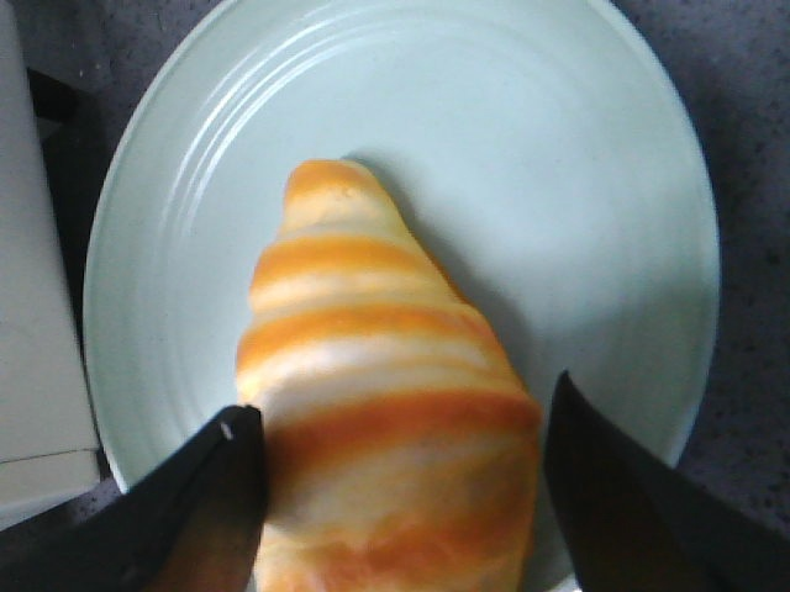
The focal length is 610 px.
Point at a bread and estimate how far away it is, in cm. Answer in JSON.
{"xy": [401, 419], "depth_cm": 11.5}
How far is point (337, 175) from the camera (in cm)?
16.9
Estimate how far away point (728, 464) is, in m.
0.14
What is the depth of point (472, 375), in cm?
12.4
